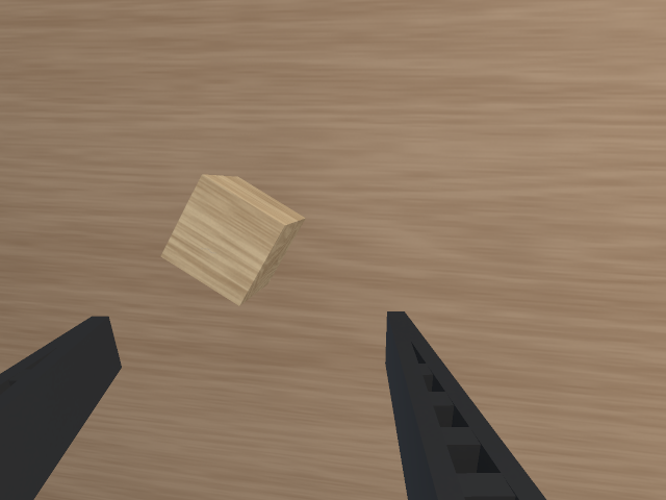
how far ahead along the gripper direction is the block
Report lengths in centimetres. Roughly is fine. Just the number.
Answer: 3
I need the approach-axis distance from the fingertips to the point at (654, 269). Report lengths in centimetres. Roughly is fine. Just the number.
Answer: 3
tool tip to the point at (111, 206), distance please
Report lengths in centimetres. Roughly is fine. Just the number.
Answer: 9
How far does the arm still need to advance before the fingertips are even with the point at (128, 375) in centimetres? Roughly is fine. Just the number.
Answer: 5
